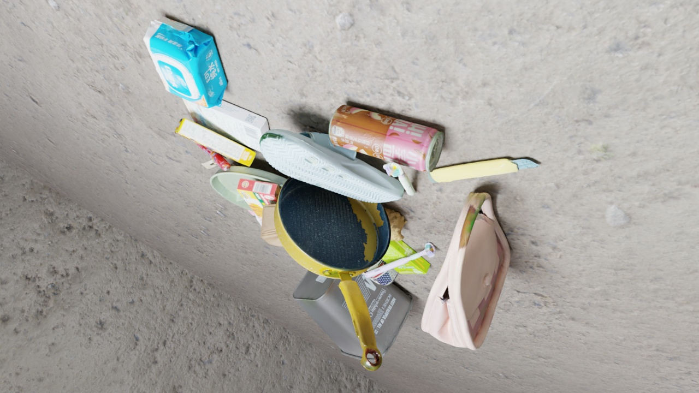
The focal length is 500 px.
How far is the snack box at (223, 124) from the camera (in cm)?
88.3
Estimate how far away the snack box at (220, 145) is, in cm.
92.1
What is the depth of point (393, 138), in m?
0.64
